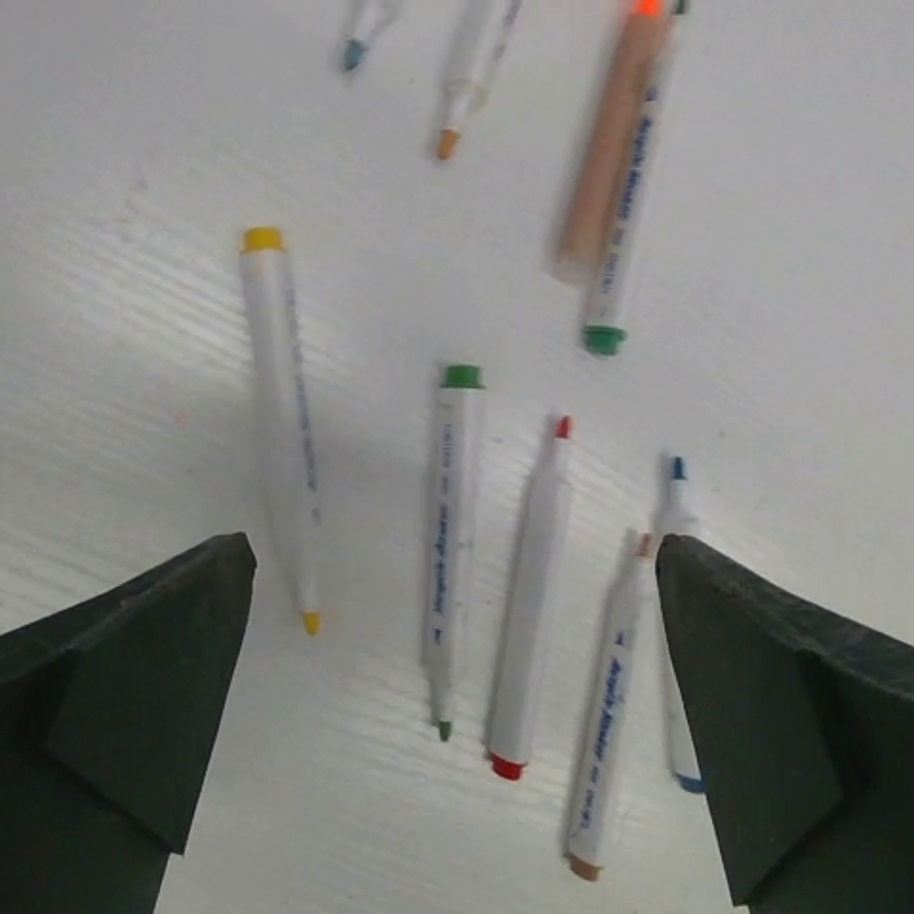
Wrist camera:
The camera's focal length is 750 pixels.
Q: Camera view: the yellow cap at (259, 238) left or right of the gripper?
A: left
Q: Determine whether the white plastic pen barrel at (459, 398) is within 5 cm of the end-effector fingertips.
A: no
Q: Find the distance between the yellow cap at (259, 238) and the camera. [centimetres] Digits only.
A: 20.2
